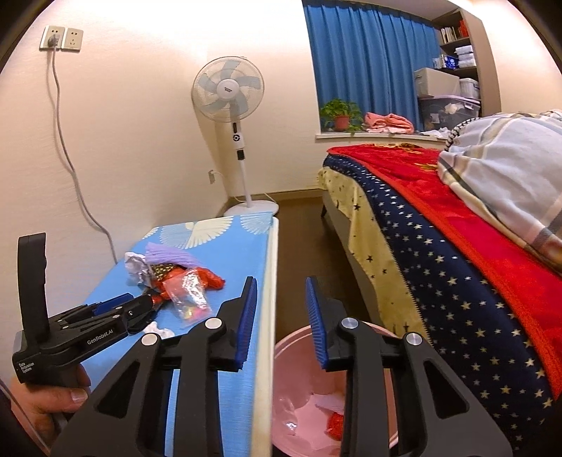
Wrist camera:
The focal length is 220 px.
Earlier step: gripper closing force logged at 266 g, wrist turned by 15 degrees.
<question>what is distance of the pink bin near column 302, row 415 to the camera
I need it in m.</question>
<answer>0.387 metres</answer>
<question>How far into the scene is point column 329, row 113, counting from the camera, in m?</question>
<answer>1.547 metres</answer>
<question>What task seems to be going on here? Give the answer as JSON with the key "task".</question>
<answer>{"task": "sorting or tidying small cloth items"}</answer>
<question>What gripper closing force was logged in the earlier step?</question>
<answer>The gripper closing force was logged at 266 g.</answer>
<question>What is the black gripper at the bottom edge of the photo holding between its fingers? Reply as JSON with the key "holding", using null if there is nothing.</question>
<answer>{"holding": null}</answer>
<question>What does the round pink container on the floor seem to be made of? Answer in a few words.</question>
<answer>Plastic, by the look of it</answer>
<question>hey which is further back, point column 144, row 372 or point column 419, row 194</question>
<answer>point column 419, row 194</answer>
